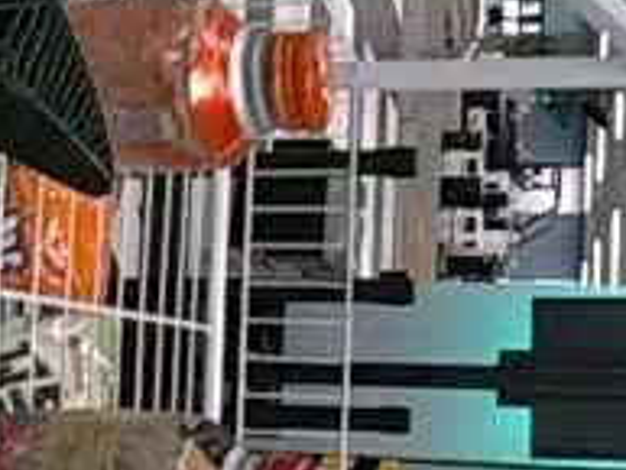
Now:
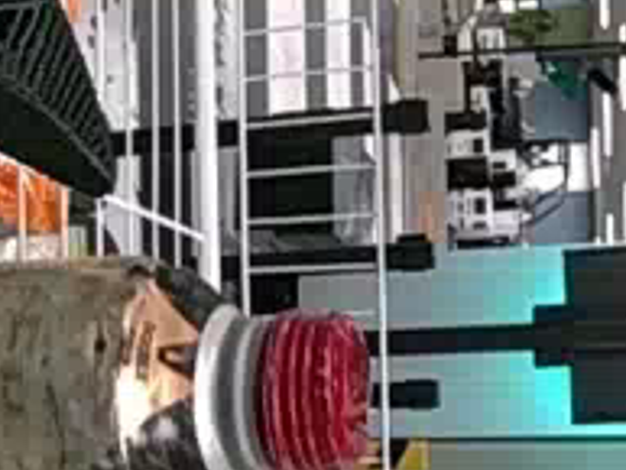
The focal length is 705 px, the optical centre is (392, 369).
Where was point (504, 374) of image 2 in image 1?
[470, 409]
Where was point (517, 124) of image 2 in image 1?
[512, 147]
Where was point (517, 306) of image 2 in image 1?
[486, 347]
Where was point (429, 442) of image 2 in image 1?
[401, 462]
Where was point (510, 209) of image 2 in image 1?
[501, 229]
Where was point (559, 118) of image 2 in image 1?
[554, 142]
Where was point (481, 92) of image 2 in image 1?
[479, 113]
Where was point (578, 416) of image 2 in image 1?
[537, 451]
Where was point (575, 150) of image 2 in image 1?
[568, 174]
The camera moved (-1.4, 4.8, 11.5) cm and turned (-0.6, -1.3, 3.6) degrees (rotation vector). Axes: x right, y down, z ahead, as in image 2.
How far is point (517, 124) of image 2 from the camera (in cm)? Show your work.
Match in image 1: (512, 147)
Lens distortion: small
With the camera's turn undone = (512, 147) rotated by (0.6, 1.3, -3.6) degrees = (514, 130)
Parallax in y = 130 − 124 = 6 px, too small to triangulate
Estimated depth ≈ 843.6 cm
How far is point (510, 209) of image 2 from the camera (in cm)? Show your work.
Match in image 1: (501, 229)
Lens distortion: small
With the camera's turn undone = (501, 229) rotated by (0.6, 1.3, -3.6) degrees = (508, 214)
Parallax in y = 214 − 209 = 5 px, too small to triangulate
Estimated depth ≈ 848.8 cm
